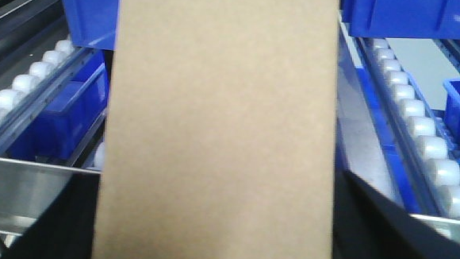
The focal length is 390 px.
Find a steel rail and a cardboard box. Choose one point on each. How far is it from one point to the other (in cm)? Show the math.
Steel rail: at (0, 184), depth ~ 34.0 cm
Cardboard box: at (218, 96), depth ~ 8.7 cm
Offset across the image ~ 19.6 cm
Depth offset = 34.0 - 8.7 = 25.3 cm
Total distance = sqrt(offset across the image**2 + depth offset**2) = sqrt(19.6**2 + 25.3**2) = 32.0 cm
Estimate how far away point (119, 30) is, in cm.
9.0
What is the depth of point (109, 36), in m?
0.555
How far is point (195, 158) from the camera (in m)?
0.086
